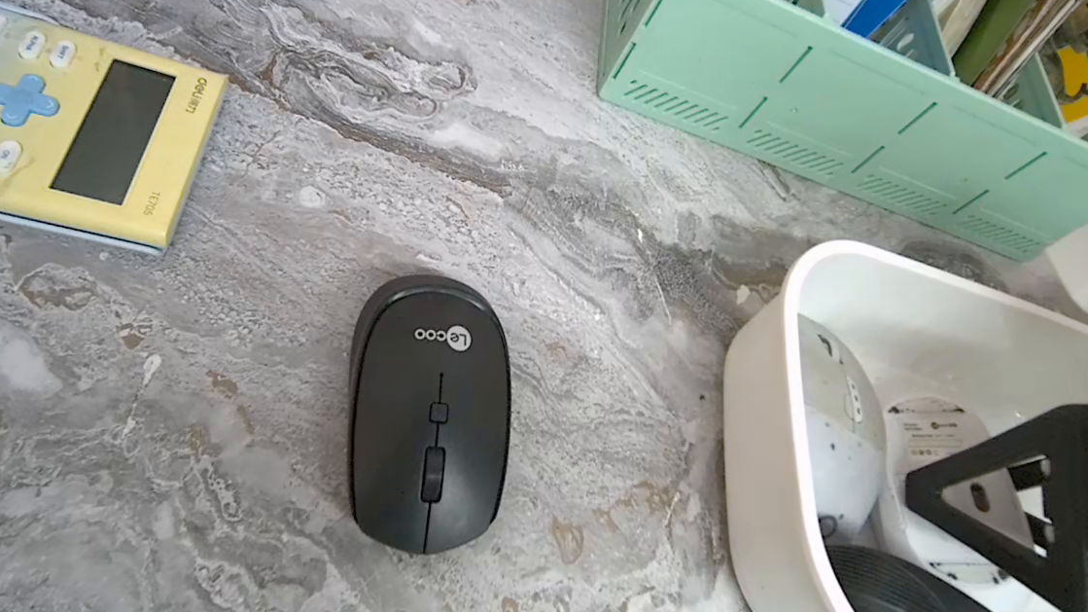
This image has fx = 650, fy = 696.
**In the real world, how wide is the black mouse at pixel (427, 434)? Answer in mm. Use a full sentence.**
The black mouse at pixel (427, 434) is approximately 55 millimeters in width.

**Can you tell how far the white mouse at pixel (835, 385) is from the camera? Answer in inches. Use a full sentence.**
In this image, the depth of the white mouse at pixel (835, 385) is roughly 10.9 inches.

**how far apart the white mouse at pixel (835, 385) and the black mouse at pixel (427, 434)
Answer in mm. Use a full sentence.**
The distance from the white mouse at pixel (835, 385) to the black mouse at pixel (427, 434) is 171 millimeters.

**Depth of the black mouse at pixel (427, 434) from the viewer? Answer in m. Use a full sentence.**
From where the picture was taken, the black mouse at pixel (427, 434) is about 0.222 meters away.

